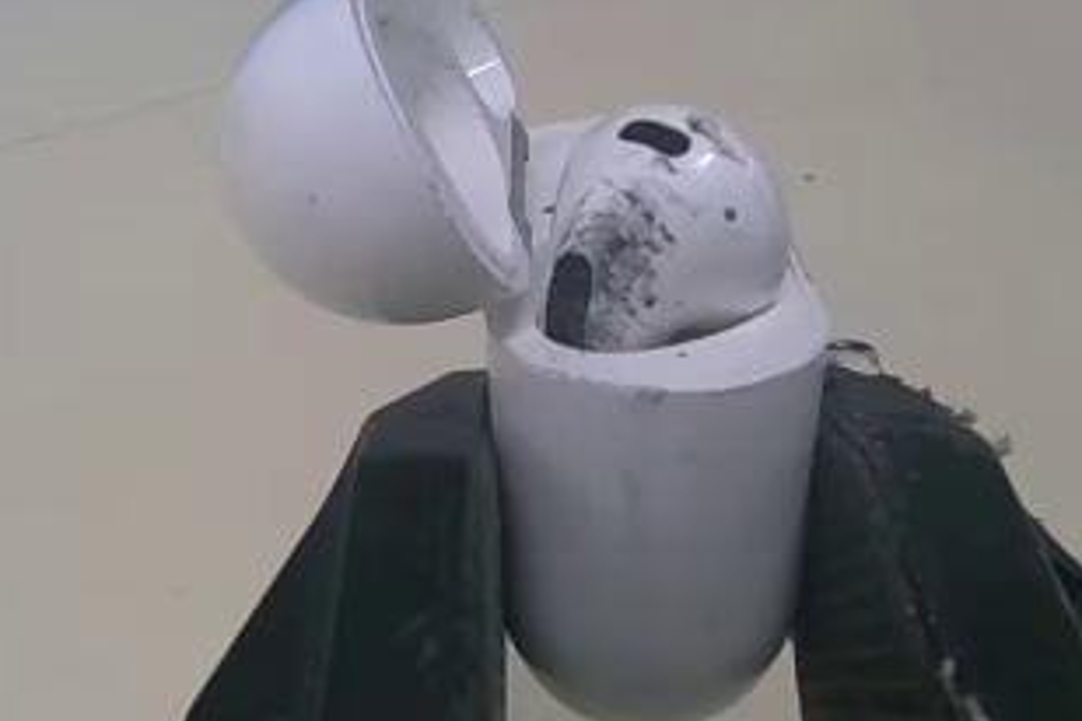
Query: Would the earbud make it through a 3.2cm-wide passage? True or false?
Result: true
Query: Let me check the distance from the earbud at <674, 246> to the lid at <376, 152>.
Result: They're about 1.7cm apart.
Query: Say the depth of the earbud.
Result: Around 7.5cm.
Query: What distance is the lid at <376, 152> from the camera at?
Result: The camera is 7.2cm from the lid at <376, 152>.
